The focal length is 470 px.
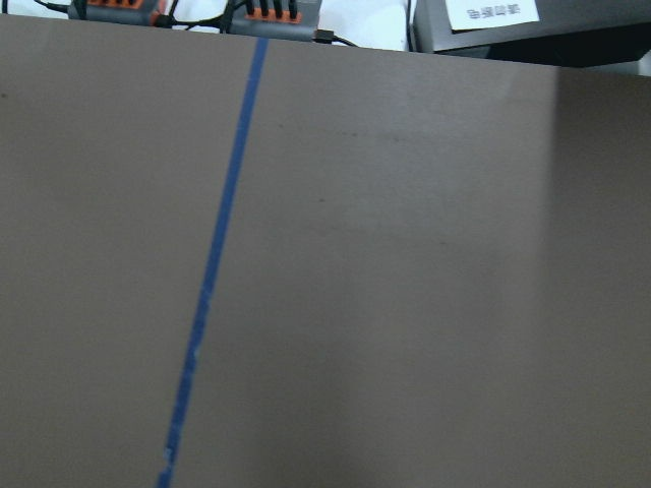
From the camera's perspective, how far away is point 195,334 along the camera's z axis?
359 millimetres

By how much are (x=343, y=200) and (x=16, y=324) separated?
27.4 cm

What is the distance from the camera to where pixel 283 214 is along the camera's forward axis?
1.226 feet

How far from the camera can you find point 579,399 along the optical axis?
1.102ft

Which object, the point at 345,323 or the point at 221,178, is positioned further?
the point at 221,178

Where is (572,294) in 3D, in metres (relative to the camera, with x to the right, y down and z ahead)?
(0.183, 0.039, 0.350)

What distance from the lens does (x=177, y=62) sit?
405 millimetres

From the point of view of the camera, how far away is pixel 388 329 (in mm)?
352

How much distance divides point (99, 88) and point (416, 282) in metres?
0.314

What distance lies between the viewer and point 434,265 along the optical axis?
0.359m

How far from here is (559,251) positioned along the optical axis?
0.357 metres

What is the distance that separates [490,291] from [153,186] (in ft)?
0.916

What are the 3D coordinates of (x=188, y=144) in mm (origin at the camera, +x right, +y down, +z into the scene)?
(-114, -81, 390)

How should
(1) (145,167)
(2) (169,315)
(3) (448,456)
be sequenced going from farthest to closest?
(1) (145,167) → (2) (169,315) → (3) (448,456)

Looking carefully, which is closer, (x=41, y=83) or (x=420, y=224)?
(x=420, y=224)

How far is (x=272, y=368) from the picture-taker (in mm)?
351

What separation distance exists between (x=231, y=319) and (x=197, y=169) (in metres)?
0.126

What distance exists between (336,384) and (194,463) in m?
0.117

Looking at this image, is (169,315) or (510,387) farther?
(169,315)

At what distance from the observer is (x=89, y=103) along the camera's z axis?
0.402 m

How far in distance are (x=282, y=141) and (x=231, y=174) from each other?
0.049 metres

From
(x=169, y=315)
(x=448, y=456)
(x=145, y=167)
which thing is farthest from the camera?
(x=145, y=167)

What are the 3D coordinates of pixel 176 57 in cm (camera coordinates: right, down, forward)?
(-13.0, -16.0, 40.6)
